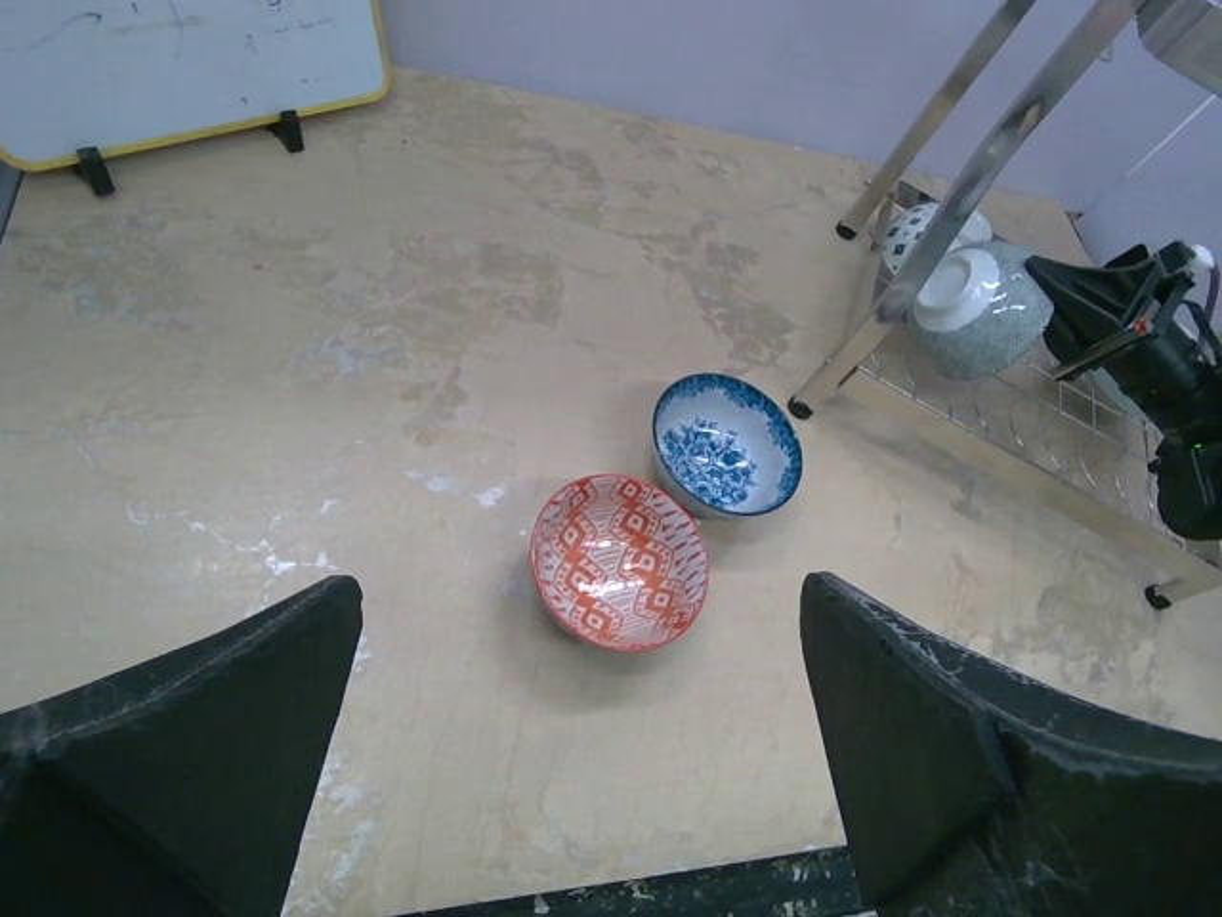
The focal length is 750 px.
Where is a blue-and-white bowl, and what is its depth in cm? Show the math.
Pixel: (728, 449)
Edges: (653, 445), (799, 445)
Apparent size = 799 − 653 = 146 px
Real size ≈ 11.0 cm
Depth = focal length × real size / apparent size = 750 × 11.0 / 146 = 56.5 cm
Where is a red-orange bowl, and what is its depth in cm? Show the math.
Pixel: (617, 549)
Edges: (539, 589), (698, 536)
Apparent size = √((698 − 539)² + (589 − 536)²) = 168 px
Real size ≈ 11.0 cm
Depth = focal length × real size / apparent size = 750 × 11.0 / 168 = 49.1 cm
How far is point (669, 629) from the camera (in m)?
0.466
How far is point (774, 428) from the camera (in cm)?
57.3
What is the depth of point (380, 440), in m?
0.516
